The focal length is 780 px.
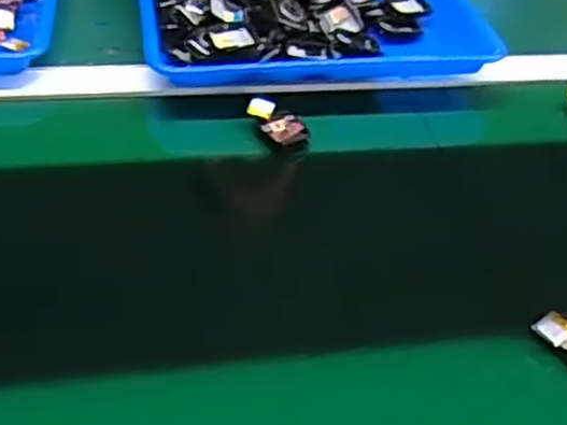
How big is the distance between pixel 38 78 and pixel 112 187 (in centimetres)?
44.0

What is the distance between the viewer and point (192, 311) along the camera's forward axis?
1.132m

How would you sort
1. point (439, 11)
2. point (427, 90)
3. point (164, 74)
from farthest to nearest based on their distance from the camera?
1. point (439, 11)
2. point (427, 90)
3. point (164, 74)

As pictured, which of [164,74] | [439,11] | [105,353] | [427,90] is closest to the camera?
[164,74]

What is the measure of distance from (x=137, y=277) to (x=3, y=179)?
231 millimetres

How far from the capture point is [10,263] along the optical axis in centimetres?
103.1

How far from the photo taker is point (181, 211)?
44.51 inches

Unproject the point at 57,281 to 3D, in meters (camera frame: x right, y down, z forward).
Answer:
(-0.311, 0.095, 1.069)

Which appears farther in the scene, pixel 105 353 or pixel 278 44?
pixel 105 353

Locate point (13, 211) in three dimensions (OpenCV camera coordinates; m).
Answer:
(-0.359, -0.002, 1.031)

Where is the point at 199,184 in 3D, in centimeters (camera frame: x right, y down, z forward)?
(-12.3, -4.1, 113.5)

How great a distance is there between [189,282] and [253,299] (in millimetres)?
96

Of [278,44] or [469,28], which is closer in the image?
[278,44]

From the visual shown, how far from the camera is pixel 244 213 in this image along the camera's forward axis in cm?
114.7

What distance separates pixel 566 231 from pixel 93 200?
93.0 cm

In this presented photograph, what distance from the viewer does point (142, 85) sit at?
2.213 feet

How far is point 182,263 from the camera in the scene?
1135mm

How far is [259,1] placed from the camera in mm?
722

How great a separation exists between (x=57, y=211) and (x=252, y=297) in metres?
0.304

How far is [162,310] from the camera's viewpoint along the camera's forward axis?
1.125 metres

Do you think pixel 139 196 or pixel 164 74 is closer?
pixel 164 74

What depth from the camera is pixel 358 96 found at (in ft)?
2.381

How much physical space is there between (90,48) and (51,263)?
17.04 inches
